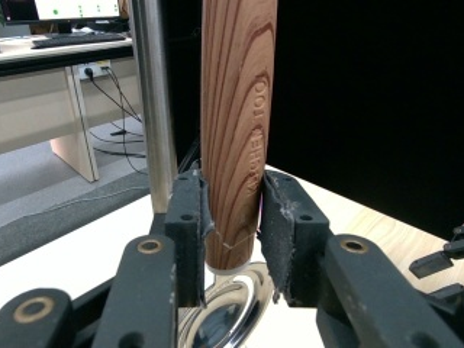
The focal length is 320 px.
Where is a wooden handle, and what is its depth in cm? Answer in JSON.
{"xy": [238, 19], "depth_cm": 8.0}
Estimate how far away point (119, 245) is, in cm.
49.6
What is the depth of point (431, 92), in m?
0.705
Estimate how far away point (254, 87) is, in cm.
8.7
